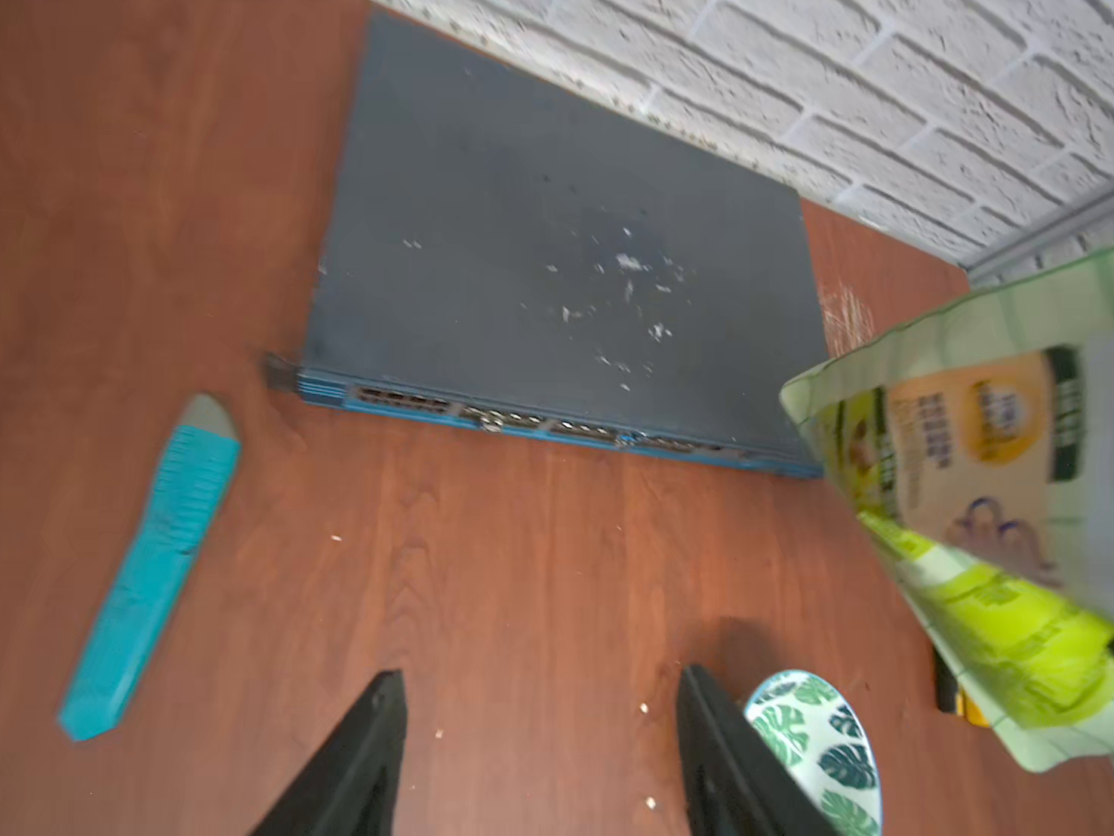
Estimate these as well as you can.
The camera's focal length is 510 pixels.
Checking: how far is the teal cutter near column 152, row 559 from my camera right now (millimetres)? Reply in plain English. Seen from the camera, the teal cutter near column 152, row 559 lies at a depth of 258 mm.
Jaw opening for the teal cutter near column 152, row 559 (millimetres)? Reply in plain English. The real-world width of the teal cutter near column 152, row 559 is close to 32 mm.
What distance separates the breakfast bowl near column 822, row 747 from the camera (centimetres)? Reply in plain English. From the viewpoint of this photo, the breakfast bowl near column 822, row 747 is 35.3 cm away.
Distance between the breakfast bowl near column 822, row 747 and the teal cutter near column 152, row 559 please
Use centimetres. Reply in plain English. From the breakfast bowl near column 822, row 747 to the teal cutter near column 152, row 559 it is 43.1 cm.
